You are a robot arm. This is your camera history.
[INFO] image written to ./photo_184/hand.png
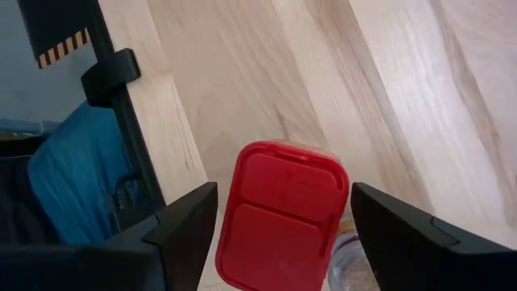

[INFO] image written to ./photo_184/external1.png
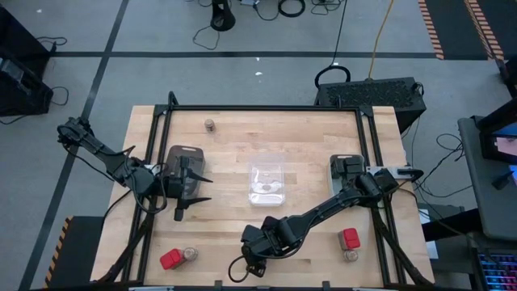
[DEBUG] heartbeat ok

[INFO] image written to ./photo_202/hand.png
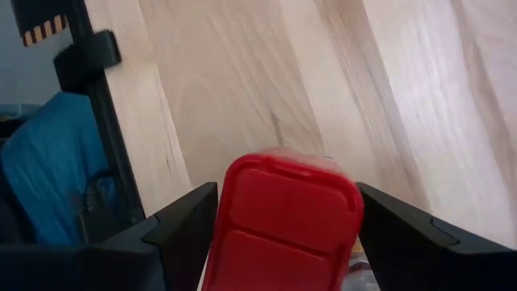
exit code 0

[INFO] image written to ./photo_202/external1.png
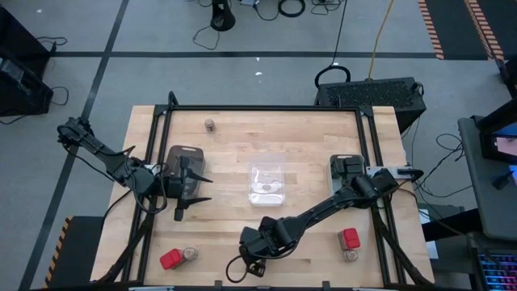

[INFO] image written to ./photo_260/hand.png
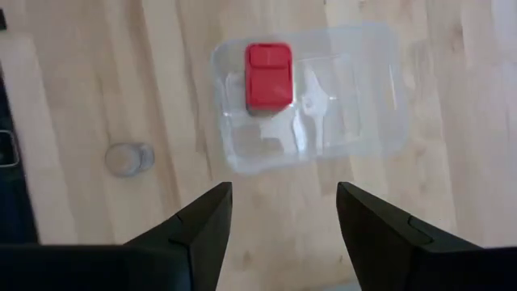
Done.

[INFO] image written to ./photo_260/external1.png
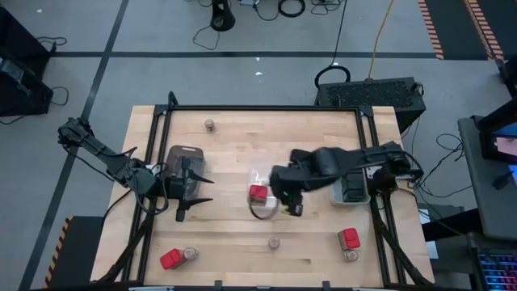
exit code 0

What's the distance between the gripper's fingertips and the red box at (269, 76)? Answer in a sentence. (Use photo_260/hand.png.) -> The distance separating the red box at (269, 76) from the fingertips is 17.5 cm.
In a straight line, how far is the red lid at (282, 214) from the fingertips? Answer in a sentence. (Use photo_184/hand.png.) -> Measured from the fingertips, the red lid at (282, 214) is 1.0 cm away.
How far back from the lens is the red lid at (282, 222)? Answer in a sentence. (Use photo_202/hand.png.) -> Seen from the camera, the red lid at (282, 222) lies at a depth of 8.8 cm.
